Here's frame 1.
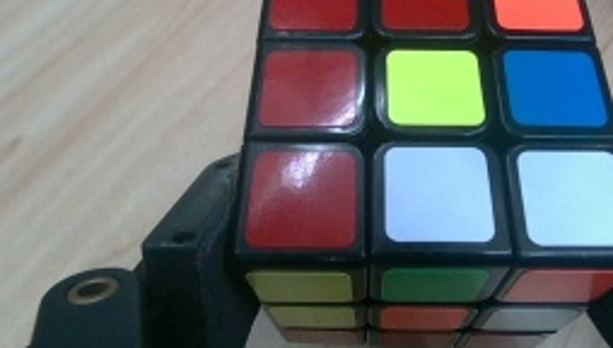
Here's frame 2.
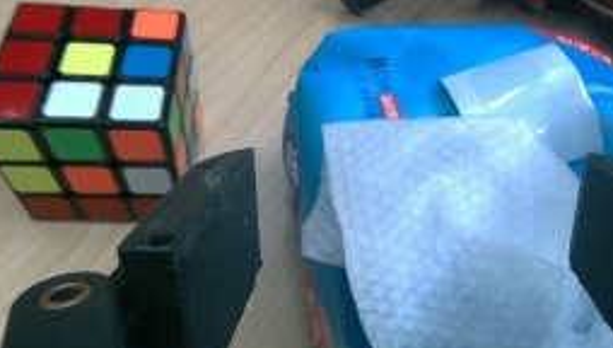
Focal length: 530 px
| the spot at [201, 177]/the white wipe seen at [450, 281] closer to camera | The spot at [201, 177]. |
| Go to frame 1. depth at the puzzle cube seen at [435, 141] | 7.7cm. |
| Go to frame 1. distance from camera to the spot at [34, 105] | 20.5cm. |
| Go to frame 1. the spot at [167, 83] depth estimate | 20.1cm. |
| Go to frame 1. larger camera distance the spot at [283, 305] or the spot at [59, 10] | The spot at [59, 10]. |
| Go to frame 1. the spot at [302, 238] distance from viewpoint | 7.3cm. |
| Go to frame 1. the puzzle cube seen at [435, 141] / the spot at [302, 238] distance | 2.4cm. |
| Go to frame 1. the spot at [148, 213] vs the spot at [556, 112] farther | The spot at [148, 213]. |
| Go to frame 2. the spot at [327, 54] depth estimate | 17.3cm. |
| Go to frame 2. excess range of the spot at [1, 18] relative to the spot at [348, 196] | 14.3cm. |
